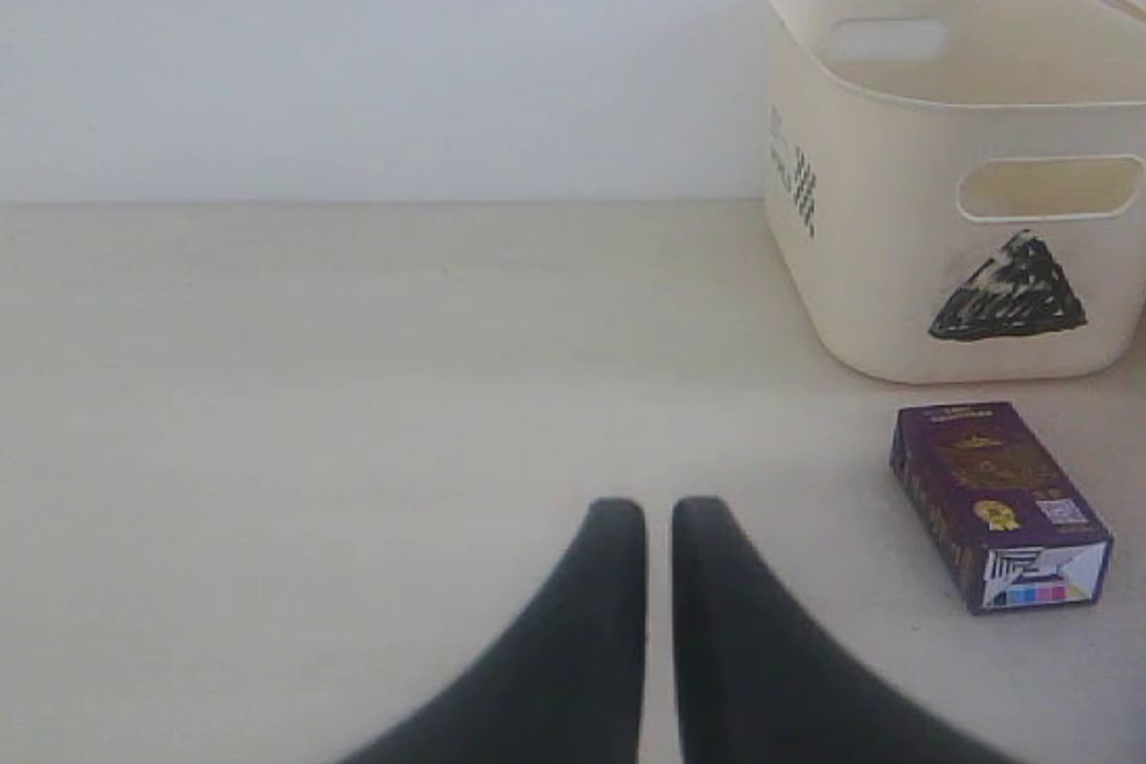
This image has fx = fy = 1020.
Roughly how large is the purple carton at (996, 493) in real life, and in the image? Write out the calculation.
True size: about 9.1 cm
Endpoints: (948, 406), (1058, 605)
Size in the image = sqrt((1058 - 948)^2 + (605 - 406)^2) = 227 px
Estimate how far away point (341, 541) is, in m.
0.40
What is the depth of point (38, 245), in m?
0.60
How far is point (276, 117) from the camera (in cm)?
63.9
